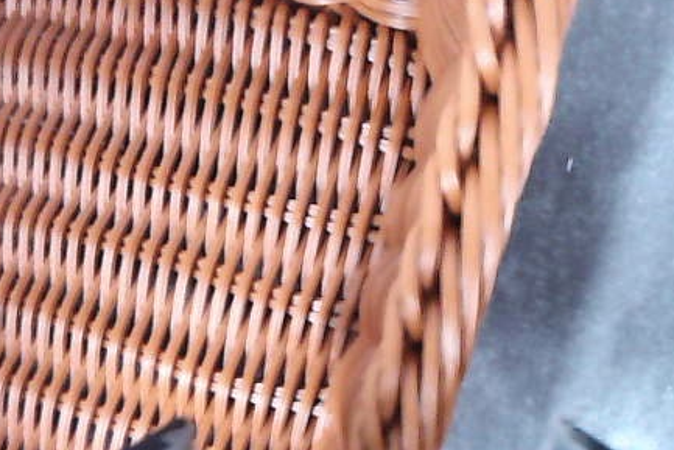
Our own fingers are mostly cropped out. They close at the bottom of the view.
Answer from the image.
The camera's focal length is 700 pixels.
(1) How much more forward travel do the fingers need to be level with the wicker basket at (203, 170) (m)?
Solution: 0.059 metres
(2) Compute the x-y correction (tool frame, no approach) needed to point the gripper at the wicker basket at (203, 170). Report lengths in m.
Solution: Left by 0.045 metres, then up by 0.039 metres
